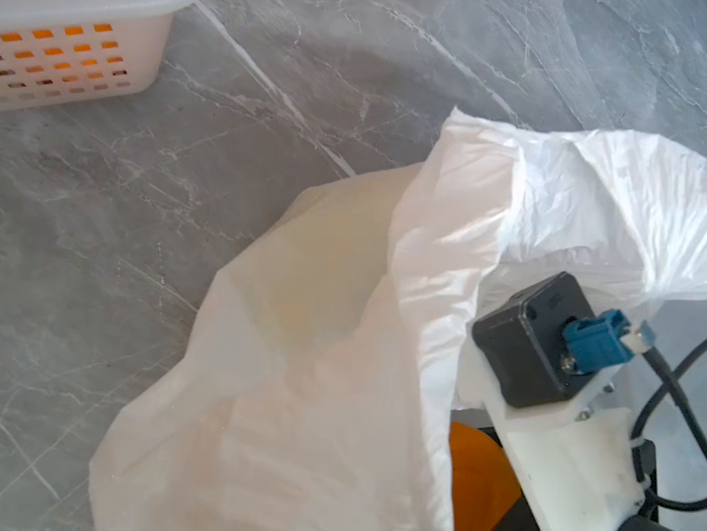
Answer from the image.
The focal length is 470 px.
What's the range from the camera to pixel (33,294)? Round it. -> 10 inches
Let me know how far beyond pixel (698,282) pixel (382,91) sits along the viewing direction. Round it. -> 6 inches
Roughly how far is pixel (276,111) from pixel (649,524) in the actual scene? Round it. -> 11 inches
